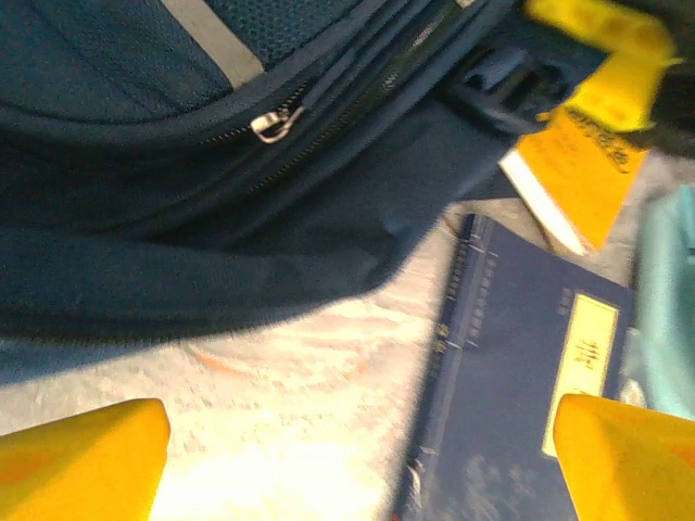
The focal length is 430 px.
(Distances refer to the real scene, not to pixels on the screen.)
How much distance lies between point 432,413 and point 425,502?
40 millimetres

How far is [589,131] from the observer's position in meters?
0.254

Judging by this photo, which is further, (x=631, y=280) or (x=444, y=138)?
(x=631, y=280)

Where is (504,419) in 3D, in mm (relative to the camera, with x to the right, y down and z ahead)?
(78, 82, 218)

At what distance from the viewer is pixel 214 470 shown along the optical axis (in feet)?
0.499

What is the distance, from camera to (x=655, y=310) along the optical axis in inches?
11.47

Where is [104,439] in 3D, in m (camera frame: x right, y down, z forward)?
(-0.042, 0.030, 0.072)

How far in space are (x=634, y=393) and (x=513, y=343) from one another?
0.391ft

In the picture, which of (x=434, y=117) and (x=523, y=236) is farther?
(x=523, y=236)

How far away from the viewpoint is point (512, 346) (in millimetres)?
223

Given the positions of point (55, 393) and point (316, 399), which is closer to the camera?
point (55, 393)

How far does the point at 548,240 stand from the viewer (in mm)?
256

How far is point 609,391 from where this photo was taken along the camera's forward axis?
0.249m

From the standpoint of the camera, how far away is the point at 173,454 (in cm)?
14.5

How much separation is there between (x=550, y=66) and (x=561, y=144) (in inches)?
4.14

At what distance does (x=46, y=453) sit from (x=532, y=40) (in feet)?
0.589

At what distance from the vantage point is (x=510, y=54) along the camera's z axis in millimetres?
147

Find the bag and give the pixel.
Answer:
[194,229]
